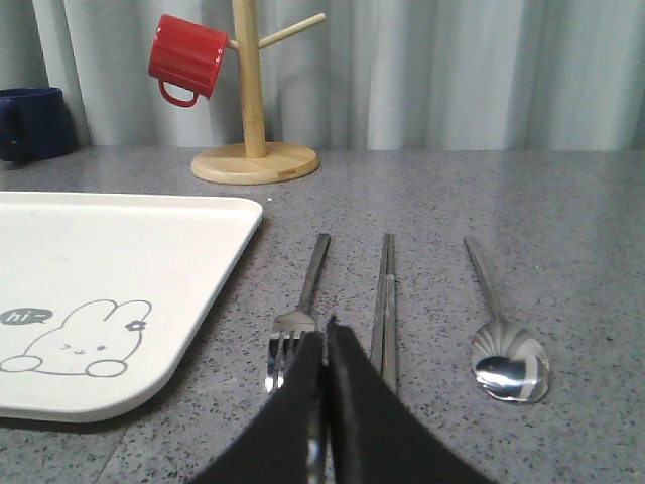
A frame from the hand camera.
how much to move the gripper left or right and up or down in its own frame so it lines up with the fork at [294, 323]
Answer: Left: 0.017m and down: 0.069m.
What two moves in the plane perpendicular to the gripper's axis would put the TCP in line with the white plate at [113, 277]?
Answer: Left: 0.146m and down: 0.080m.
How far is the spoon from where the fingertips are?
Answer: 0.169m.
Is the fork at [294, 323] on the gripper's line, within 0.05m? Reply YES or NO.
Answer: NO.
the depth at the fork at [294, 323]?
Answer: 0.266m.
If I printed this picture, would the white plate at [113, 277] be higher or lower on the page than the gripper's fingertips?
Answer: Higher.
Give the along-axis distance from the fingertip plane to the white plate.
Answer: 0.211m.
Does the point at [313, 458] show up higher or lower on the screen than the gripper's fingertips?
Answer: Lower.
